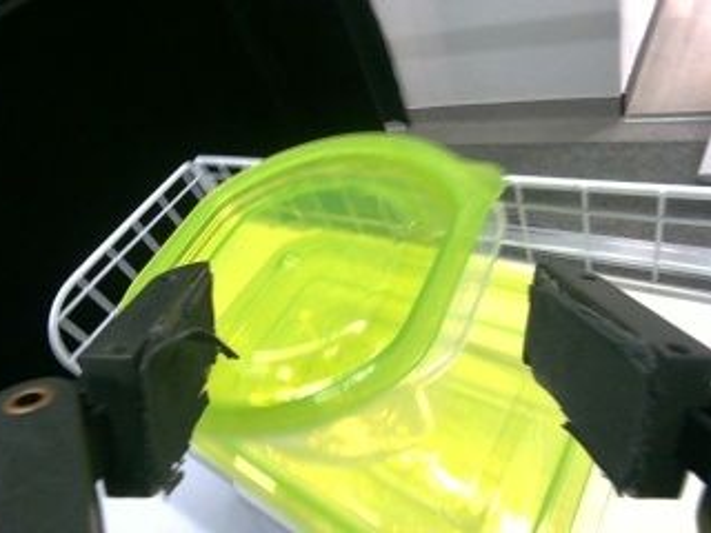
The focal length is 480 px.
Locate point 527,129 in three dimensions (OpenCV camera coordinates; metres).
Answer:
(0.594, -0.474, 1.702)

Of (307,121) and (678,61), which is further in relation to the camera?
(678,61)

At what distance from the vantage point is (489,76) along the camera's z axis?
1718 mm

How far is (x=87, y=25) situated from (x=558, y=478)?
1193mm

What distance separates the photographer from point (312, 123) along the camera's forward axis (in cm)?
145.9

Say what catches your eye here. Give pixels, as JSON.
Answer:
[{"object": "green container", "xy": [438, 467]}, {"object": "green lid", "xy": [327, 276]}]

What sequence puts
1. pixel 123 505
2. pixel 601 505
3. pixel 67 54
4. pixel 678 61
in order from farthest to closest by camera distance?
pixel 678 61 → pixel 67 54 → pixel 123 505 → pixel 601 505

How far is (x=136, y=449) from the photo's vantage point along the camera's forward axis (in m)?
0.071

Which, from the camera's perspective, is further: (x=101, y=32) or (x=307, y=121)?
(x=307, y=121)

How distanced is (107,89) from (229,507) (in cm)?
98.0

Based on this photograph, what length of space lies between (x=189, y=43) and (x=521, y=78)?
3.600ft

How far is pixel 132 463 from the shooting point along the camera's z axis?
7.1cm

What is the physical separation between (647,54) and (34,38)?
182.6 centimetres

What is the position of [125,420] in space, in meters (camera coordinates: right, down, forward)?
(-0.034, 0.023, 0.070)

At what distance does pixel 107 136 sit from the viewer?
107.2cm

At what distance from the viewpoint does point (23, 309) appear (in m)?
1.022

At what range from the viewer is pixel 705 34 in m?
1.650

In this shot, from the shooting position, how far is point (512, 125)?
175.4cm
